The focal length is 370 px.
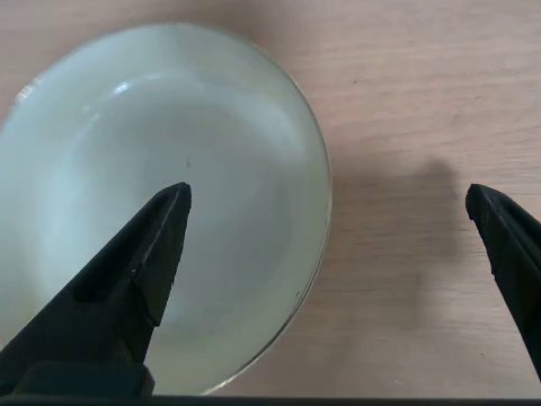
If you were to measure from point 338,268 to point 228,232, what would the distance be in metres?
0.053

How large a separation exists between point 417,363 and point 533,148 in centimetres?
10.7

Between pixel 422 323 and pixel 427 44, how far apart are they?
12.4 cm

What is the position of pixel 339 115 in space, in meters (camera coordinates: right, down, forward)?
(0.032, -0.040, 0.167)

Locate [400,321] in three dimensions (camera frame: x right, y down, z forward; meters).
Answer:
(0.056, 0.051, 0.152)

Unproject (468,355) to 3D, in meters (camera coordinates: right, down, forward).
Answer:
(0.081, 0.063, 0.143)

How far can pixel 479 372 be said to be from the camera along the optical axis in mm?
141

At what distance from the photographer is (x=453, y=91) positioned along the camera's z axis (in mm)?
158

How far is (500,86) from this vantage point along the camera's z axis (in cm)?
15.4

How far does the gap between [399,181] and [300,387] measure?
101mm

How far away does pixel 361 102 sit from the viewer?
0.543ft

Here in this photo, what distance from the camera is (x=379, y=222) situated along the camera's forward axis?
6.43 inches

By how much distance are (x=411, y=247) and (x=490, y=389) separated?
64mm

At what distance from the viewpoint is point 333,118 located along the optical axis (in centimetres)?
16.7

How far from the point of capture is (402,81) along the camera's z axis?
16.2 centimetres

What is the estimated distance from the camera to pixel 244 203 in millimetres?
168

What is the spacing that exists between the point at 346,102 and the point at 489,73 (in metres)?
0.065

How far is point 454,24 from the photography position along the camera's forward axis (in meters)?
0.159
